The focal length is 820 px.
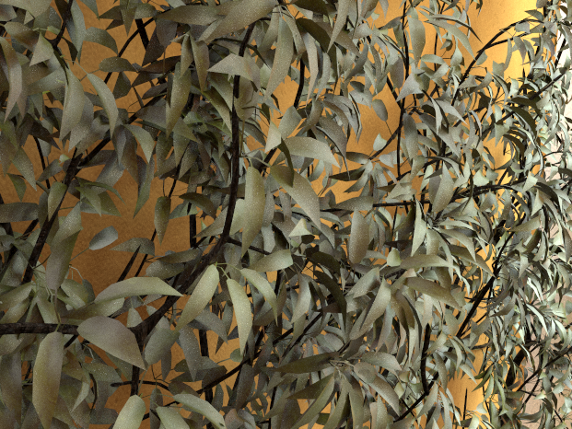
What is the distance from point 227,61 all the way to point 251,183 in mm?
123

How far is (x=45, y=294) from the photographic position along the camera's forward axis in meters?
1.01

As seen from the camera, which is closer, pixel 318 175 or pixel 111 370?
pixel 111 370

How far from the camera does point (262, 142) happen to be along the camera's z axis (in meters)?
1.12

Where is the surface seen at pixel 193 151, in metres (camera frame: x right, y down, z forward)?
(-0.12, -0.08, 1.09)

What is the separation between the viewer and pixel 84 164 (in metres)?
1.03

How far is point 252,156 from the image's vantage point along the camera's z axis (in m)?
1.27

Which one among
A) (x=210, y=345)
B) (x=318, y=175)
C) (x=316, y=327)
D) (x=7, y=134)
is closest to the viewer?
(x=7, y=134)

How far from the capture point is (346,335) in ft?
3.98

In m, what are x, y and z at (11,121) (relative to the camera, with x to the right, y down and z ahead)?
(-0.30, -0.10, 0.89)

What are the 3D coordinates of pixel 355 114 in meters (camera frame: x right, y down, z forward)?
(0.13, -0.19, 1.53)

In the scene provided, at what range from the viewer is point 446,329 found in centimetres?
183

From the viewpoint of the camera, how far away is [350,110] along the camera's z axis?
1.11 m

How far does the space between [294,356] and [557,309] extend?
1.24m

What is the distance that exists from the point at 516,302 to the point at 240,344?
822 mm

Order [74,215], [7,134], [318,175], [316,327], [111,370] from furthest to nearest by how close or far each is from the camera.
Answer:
[318,175] > [316,327] > [111,370] > [74,215] > [7,134]

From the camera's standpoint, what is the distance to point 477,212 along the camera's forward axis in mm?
1391

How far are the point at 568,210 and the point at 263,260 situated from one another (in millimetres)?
904

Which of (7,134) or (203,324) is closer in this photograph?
(7,134)

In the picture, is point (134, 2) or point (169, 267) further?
point (169, 267)

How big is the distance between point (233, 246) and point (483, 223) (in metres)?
0.49

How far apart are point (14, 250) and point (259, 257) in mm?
338

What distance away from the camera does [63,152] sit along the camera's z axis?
124 centimetres
